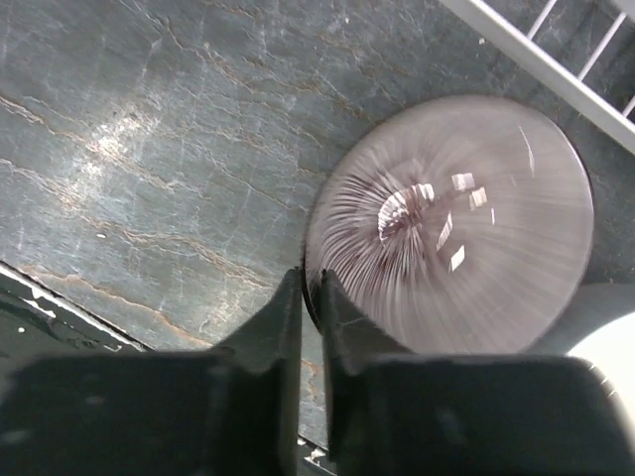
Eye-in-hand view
[request] At what distance from the camera does the point at (517, 181) appear in inches? Round it.
[reply] 6
[request] Which of the point at (108, 136) and the point at (395, 450) is the camera farther from?
[reply] point at (108, 136)
[request] How long would a straight line from the point at (108, 136) to the point at (419, 152) be in inches? Round it.
[reply] 5
[request] The point at (157, 363) or the point at (71, 21), which one's closer?
[reply] point at (157, 363)
[request] Check whether the distance from the camera to the point at (96, 156) exceeds 3 inches.
[reply] yes
[request] I'm wondering how far the point at (96, 156) is from the point at (157, 363). [inches] Round it.
[reply] 6
[request] The point at (419, 152) is how far from the camera in inches? Round it.
[reply] 6
